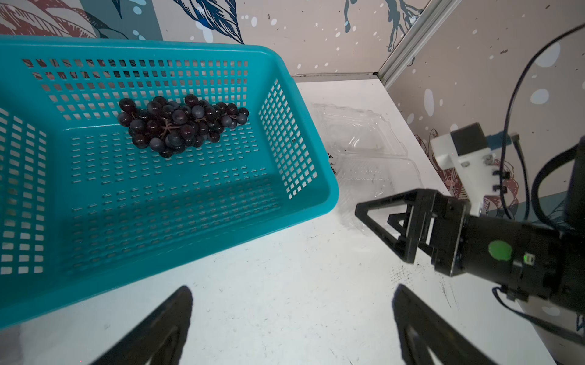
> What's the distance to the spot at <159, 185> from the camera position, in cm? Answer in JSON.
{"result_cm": 29.2}
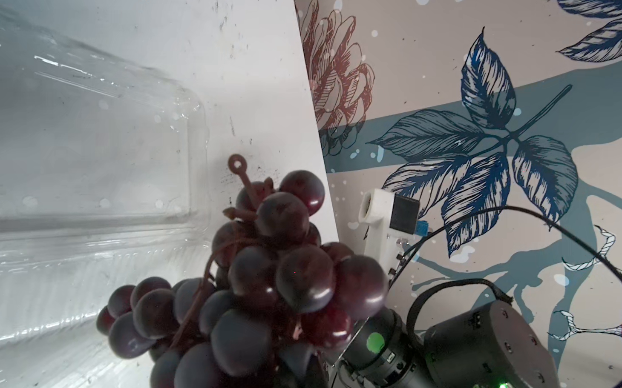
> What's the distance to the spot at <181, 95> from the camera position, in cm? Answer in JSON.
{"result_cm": 28.7}
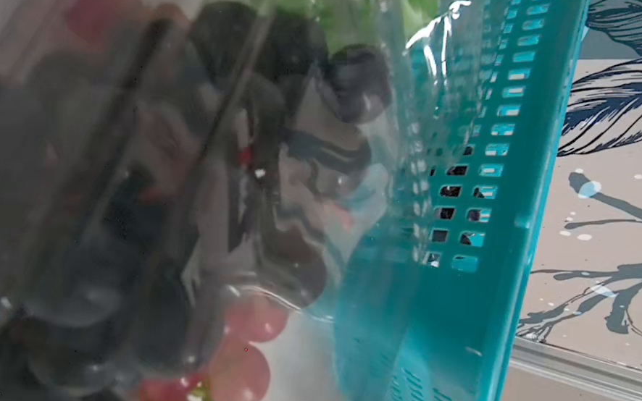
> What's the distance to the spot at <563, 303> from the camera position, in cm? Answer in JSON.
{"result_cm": 77.2}
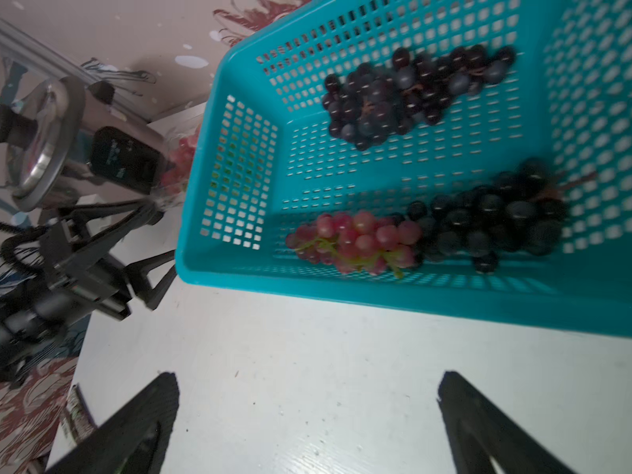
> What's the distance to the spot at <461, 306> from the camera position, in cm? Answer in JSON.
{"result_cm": 13.8}
